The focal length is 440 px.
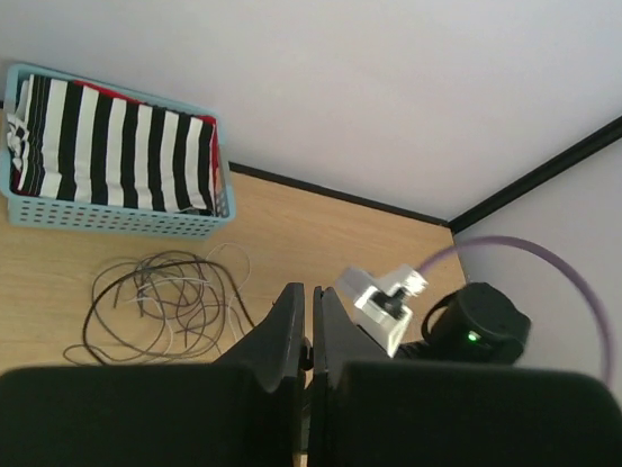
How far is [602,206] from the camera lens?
899 millimetres

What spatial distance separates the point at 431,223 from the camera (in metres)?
1.102

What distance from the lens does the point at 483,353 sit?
36.3 centimetres

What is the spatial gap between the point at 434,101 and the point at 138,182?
1.683 feet

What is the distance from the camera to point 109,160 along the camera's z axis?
60.7 cm

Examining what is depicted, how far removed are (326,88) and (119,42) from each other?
0.310 m

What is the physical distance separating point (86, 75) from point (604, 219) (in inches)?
38.41

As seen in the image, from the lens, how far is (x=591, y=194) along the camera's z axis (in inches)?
36.28

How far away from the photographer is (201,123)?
2.282 feet

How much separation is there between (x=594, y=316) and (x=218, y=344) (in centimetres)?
74.7

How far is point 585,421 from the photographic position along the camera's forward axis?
31 mm

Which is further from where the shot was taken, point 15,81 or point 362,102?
point 362,102

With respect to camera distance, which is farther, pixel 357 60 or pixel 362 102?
pixel 362 102

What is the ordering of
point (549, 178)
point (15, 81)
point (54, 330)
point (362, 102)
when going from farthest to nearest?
1. point (549, 178)
2. point (362, 102)
3. point (15, 81)
4. point (54, 330)

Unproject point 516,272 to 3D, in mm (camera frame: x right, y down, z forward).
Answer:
(483, 92, 1028)

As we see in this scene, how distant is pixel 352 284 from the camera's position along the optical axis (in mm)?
367

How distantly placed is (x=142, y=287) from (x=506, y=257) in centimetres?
83.5

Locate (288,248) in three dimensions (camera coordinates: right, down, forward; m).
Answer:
(-0.041, 0.027, 0.798)

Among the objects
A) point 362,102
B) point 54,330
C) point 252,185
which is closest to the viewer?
point 54,330

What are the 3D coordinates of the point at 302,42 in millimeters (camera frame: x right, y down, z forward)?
(-13, -274, 636)

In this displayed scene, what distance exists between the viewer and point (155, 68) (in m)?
0.637

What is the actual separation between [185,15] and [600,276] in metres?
0.889

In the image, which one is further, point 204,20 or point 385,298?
point 204,20
